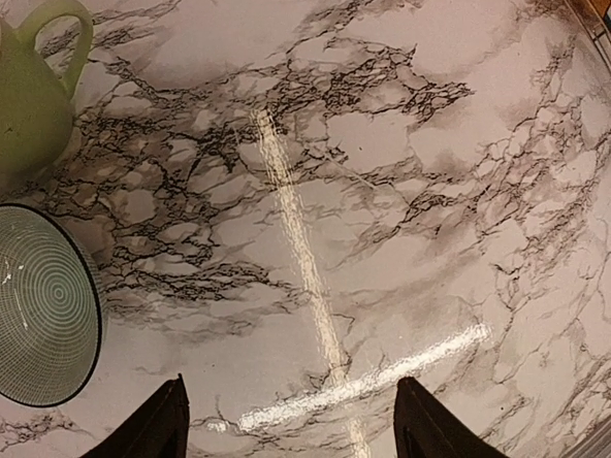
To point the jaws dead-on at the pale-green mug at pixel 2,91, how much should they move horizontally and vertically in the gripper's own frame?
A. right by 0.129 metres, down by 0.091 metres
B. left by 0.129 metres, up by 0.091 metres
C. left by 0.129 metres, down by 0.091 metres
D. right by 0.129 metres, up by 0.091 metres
B
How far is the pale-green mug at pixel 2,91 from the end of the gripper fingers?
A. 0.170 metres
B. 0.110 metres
A
